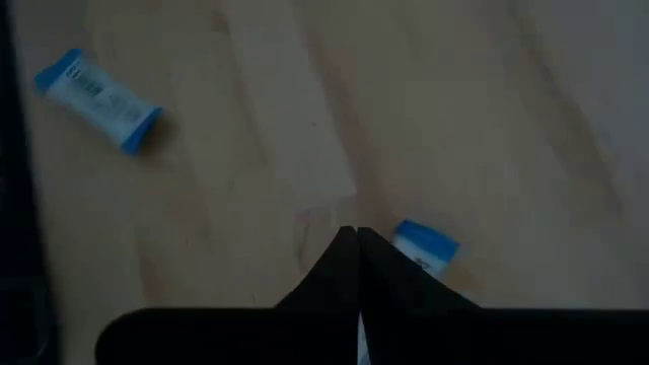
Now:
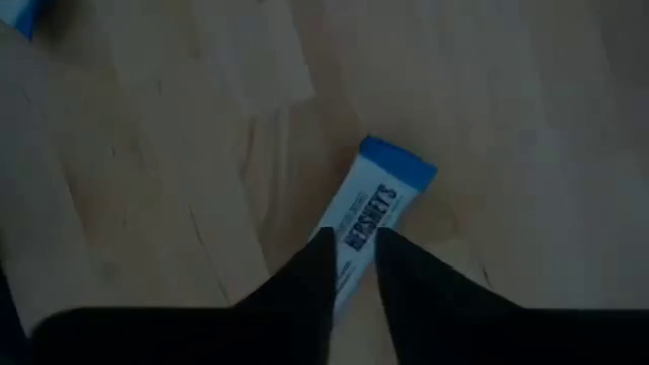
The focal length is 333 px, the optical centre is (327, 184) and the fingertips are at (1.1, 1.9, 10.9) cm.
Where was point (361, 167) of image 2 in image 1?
[402, 245]
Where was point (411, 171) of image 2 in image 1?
[439, 248]
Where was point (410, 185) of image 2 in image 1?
[439, 258]
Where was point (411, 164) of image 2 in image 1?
[439, 243]
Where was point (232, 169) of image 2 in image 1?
[290, 252]
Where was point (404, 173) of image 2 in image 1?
[434, 250]
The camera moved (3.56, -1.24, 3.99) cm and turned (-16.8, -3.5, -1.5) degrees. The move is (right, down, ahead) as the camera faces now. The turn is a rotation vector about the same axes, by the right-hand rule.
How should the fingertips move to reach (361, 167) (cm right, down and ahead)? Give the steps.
In image 1: (402, 245)
Lens distortion: small
Without the rotation = (402, 245) rotated by (16.8, 3.5, 1.5) degrees = (423, 149)
Parallax in x = 423 - 361 = 62 px
Pixels from centre = 423 - 327 = 96 px
Depth = (focal length · move right - pixels from centre · move ahead) / parallax = (333 · 3.56 - 96 · 3.99) / 62 = (1185.48 - 383.04) / 62 = 802.44 / 62 = 12.9 cm
Right of the camera = (x - centre x) · depth / focal length = (361 - 327) · 12.9 / 333 = 1.3 cm
Down from the camera = (y - centre y) · depth / focal length = (167 - 184) · 12.9 / 333 = -0.7 cm
Offset = (right, down, depth) - fingertips = (1.3, -0.7, 12.9) - (1.1, 1.9, 10.9) = (0.2, -2.6, 2.0) cm
Is that point where the fingertips would close? no
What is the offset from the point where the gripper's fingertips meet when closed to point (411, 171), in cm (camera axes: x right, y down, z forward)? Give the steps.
In image 1: (439, 248)
Lens distortion: small
Without the rotation = (439, 248) rotated by (16.8, 3.5, 1.5) degrees = (460, 153)
Parallax in x = 460 - 411 = 49 px
Pixels from centre = 460 - 327 = 133 px
Depth = (focal length · move right - pixels from centre · move ahead) / parallax = (333 · 3.56 - 133 · 3.99) / 49 = (1185.48 - 530.67) / 49 = 654.81 / 49 = 13.4 cm
Right of the camera = (x - centre x) · depth / focal length = (411 - 327) · 13.4 / 333 = 3.4 cm
Down from the camera = (y - centre y) · depth / focal length = (171 - 184) · 13.4 / 333 = -0.5 cm
Offset = (right, down, depth) - fingertips = (3.4, -0.5, 13.4) - (1.1, 1.9, 10.9) = (2.3, -2.4, 2.5) cm
Is that point where the fingertips would close? no
